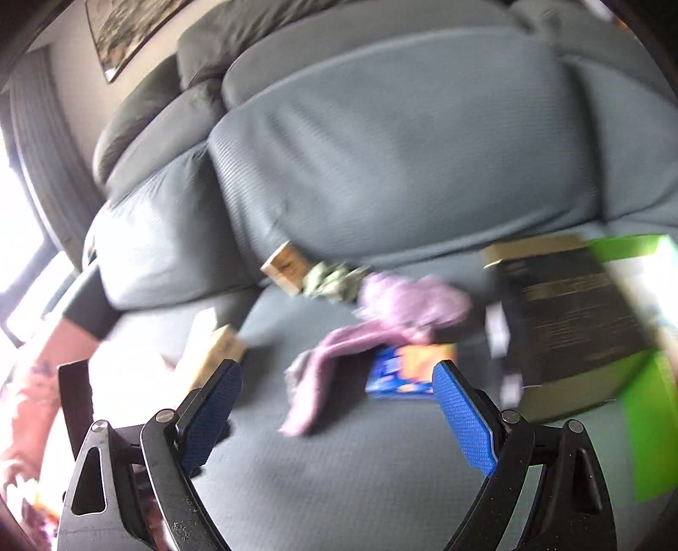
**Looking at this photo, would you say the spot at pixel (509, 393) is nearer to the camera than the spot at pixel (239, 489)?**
Yes.

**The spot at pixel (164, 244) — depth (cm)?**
Approx. 46.1 cm.

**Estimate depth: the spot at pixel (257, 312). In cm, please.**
Approx. 44.2 cm.

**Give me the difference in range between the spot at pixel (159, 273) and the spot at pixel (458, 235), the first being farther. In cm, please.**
Approx. 15.3 cm.

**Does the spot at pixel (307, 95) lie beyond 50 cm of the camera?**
No.

